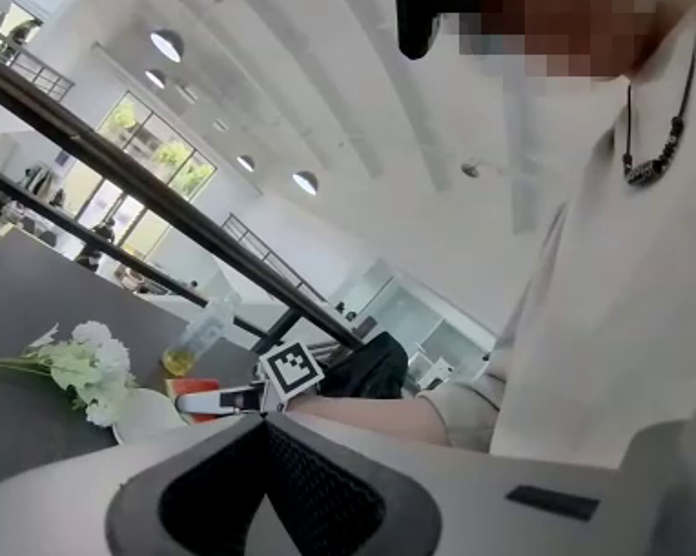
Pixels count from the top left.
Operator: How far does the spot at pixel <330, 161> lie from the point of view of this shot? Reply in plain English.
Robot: Around 19 feet.
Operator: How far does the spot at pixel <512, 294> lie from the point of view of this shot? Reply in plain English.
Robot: Around 12 feet.
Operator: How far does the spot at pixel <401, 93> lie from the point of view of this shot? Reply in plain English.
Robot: Around 11 feet.
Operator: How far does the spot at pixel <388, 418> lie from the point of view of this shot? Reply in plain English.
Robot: Around 1 foot.
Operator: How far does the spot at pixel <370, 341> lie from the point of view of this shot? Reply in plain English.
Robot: Around 4 feet.
